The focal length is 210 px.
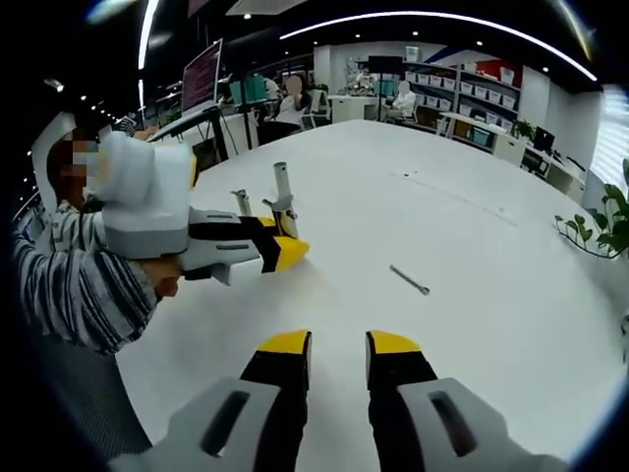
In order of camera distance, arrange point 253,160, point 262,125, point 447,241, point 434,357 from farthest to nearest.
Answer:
point 262,125 → point 253,160 → point 447,241 → point 434,357

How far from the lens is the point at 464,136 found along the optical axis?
3.33 meters

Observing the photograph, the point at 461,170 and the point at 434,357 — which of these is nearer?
the point at 434,357

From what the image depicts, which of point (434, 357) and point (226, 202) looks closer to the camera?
point (434, 357)

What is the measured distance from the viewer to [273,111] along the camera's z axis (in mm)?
2124

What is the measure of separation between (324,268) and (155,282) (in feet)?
0.55

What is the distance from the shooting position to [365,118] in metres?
3.21

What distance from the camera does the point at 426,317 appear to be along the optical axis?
0.17 metres

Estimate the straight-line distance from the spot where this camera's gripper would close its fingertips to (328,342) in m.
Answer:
0.04

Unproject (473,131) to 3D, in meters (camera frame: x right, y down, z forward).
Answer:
(3.078, -2.298, 3.133)

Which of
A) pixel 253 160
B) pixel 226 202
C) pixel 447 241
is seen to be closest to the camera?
pixel 447 241

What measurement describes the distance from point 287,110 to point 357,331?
2.59 m

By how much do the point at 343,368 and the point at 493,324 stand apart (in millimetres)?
162

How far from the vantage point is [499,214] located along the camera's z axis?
298 millimetres

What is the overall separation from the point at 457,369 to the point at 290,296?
0.18 metres

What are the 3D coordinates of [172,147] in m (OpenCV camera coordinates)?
(-0.090, -0.054, 0.088)

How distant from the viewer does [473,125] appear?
9.999 ft

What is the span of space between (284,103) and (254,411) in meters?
2.72

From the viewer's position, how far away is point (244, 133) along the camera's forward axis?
172.1cm

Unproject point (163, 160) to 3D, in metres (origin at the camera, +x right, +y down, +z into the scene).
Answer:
(-0.090, -0.044, 0.082)

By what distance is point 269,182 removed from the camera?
0.39 meters

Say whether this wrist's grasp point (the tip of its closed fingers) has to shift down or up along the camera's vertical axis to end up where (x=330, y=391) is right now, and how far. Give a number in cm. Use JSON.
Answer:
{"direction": "down", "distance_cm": 5.5}

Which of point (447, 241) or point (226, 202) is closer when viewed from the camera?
point (447, 241)

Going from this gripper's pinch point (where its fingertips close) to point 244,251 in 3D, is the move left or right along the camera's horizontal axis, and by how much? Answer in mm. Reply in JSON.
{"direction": "left", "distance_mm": 66}

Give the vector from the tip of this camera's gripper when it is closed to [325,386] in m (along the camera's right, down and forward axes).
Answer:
(-0.005, 0.052, 0.008)

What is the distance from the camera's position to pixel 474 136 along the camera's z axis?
3.12 meters

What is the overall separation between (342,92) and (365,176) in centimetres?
543.7
